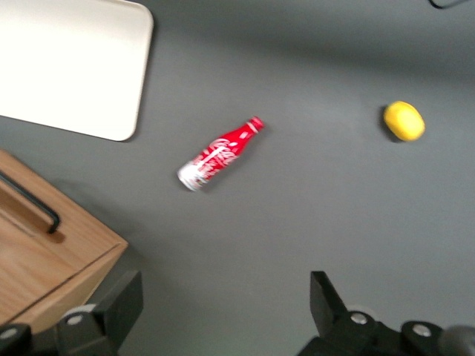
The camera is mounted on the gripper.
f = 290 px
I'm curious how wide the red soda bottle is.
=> 5.5 centimetres
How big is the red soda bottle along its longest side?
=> 19.4 centimetres
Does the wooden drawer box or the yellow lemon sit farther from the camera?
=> the yellow lemon
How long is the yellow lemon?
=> 8.4 centimetres
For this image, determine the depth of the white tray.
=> 57.0 centimetres
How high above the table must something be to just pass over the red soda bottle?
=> 4.4 centimetres
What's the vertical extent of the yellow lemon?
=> 3.9 centimetres
